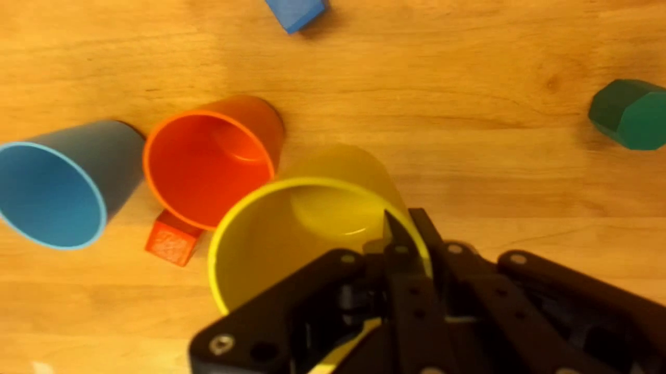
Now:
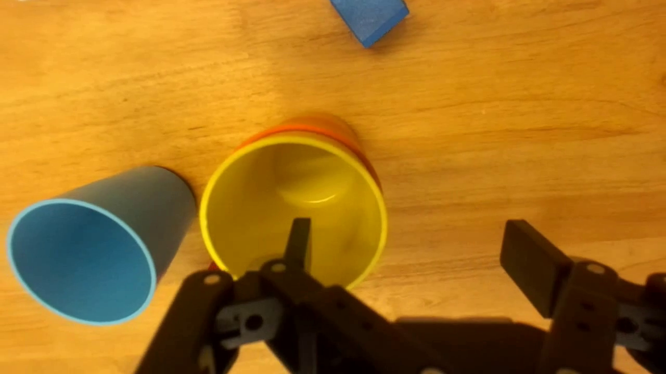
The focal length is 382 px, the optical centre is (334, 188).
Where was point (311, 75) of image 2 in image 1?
[251, 52]
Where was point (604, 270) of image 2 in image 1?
on the gripper
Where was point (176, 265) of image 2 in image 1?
[132, 208]
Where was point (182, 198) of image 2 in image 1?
[138, 150]
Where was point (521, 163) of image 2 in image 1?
[429, 145]
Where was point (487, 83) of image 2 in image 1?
[401, 73]
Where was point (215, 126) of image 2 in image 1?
[168, 90]
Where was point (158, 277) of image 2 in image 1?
[106, 213]
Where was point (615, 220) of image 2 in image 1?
[506, 200]
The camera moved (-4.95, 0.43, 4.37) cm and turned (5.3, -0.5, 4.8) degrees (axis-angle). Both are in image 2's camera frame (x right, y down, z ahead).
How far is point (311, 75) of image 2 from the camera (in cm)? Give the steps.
In image 1: (251, 52)
Lens distortion: small
Corrected for the turn = (251, 52) rotated by (-5.3, 0.5, -4.8) degrees = (247, 98)
Parallax in x = 247 - 311 = -64 px
Pixels from centre = 247 - 334 = -87 px
Depth = (focal length * move right - pixels from centre * move ahead) / parallax = (382 * (-4.95) - (-87) * 4.37) / (-64) = (-1890.9 - (-380.19)) / (-64) = -1510.71 / (-64) = 23.6 cm
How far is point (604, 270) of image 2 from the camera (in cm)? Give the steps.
In image 1: it moves with the camera, so can't triangulate
Depth by eye: about 11.6 cm
